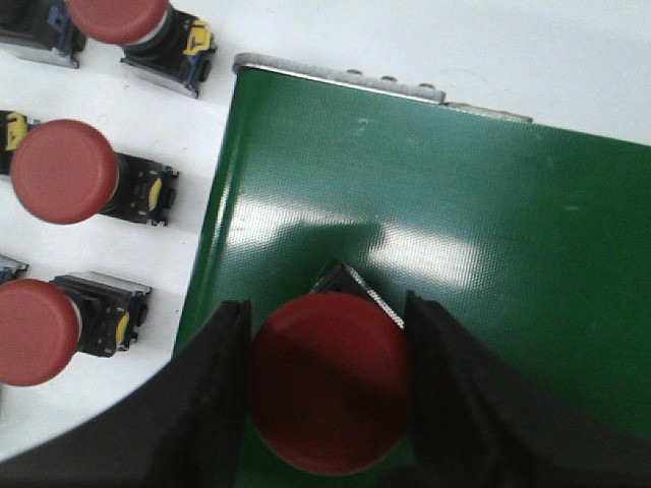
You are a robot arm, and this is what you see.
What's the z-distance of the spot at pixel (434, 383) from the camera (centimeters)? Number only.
10.2
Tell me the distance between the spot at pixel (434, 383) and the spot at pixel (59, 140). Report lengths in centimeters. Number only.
15.4
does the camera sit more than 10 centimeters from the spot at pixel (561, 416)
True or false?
false
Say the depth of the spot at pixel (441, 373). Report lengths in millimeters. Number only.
98
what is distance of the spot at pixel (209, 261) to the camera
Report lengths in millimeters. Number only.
184
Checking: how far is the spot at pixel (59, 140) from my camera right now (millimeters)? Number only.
180
